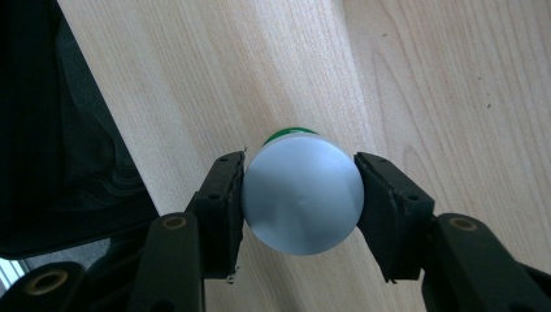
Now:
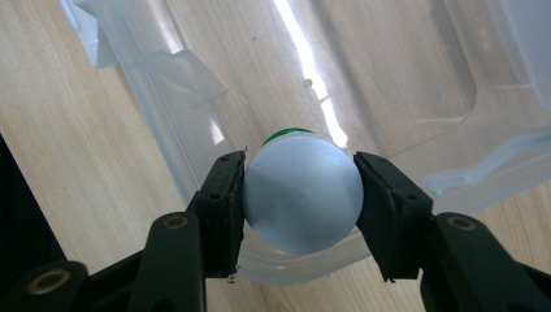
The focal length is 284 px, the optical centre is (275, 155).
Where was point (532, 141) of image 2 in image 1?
out of view
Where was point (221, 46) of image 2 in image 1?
out of view
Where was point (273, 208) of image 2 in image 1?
moved
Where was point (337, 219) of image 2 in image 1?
moved
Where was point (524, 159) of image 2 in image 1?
out of view
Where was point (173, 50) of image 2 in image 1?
out of view
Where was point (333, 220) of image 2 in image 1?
moved
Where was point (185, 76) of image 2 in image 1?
out of view
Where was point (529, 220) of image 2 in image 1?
out of view
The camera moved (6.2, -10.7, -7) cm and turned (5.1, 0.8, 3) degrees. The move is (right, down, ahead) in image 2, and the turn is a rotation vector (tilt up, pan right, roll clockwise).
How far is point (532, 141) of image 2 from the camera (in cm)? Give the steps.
Same point in image 1: out of view, so can't triangulate
Depth ≈ 20.1 cm
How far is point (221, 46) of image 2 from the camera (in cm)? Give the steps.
Same point in image 1: out of view, so can't triangulate
Depth ≈ 19.9 cm
